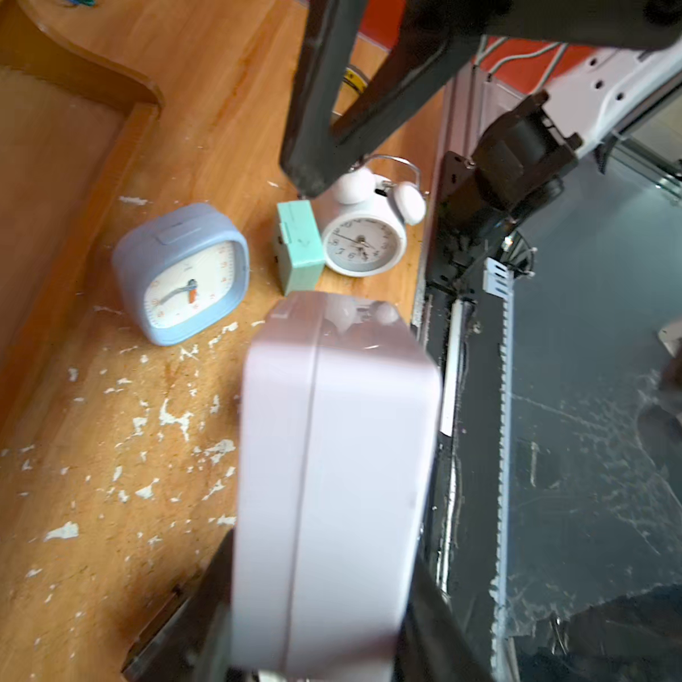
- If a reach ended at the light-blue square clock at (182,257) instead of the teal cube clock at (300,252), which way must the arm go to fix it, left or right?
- Right.
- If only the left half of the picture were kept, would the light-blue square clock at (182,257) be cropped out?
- No.
